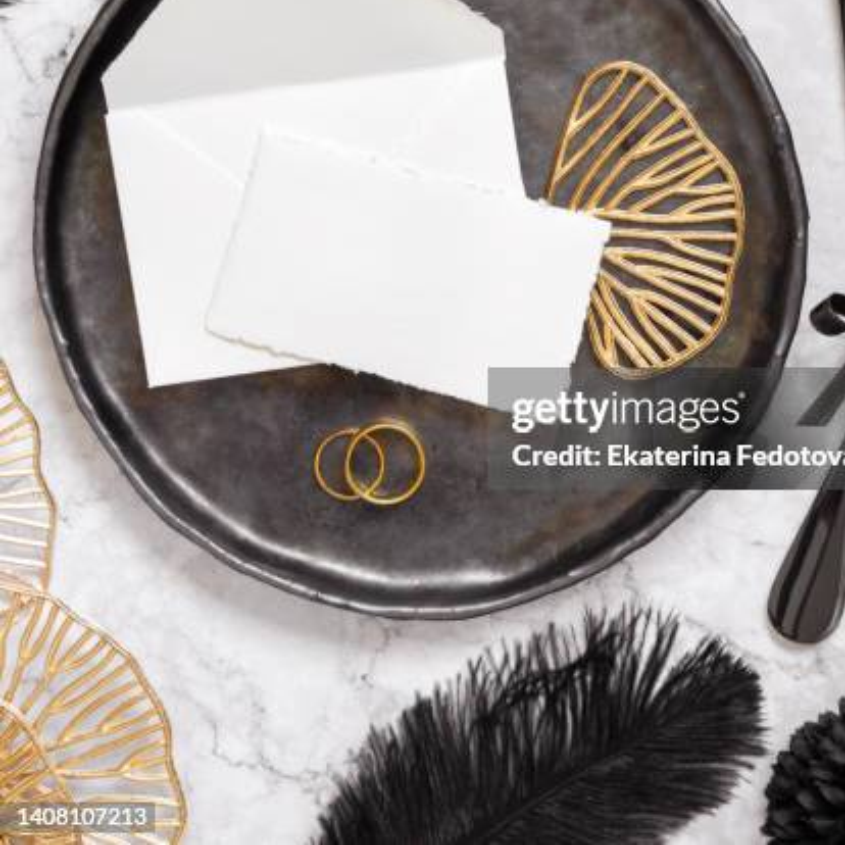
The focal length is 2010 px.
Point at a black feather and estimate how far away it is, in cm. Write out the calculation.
Pixel: (560, 743)
Edges: (331, 805), (760, 694)
Span in pixels = sqrt((760 - 331)^2 + (805 - 694)^2) = 443 px
True span: about 11.8 cm
Distance = focal length * true span / span in pixels = 2010 * 11.8 / 443 = 53.5 cm
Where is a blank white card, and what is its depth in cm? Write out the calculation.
Pixel: (401, 270)
Edges: (233, 241), (588, 299)
Span in pixels = sqrt((588 - 233)^2 + (299 - 241)^2) = 360 px
True span: about 9.5 cm
Distance = focal length * true span / span in pixels = 2010 * 9.5 / 360 = 53.0 cm
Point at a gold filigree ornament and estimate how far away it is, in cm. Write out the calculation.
Pixel: (650, 221)
Edges: (625, 62), (674, 364)
Span in pixels = sqrt((674 - 625)^2 + (364 - 62)^2) = 306 px
True span: about 8.2 cm
Distance = focal length * true span / span in pixels = 2010 * 8.2 / 306 = 53.9 cm
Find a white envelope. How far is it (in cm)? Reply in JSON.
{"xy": [288, 76], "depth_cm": 53.0}
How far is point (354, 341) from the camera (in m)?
0.530
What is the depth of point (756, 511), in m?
0.547
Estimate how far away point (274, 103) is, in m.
0.531
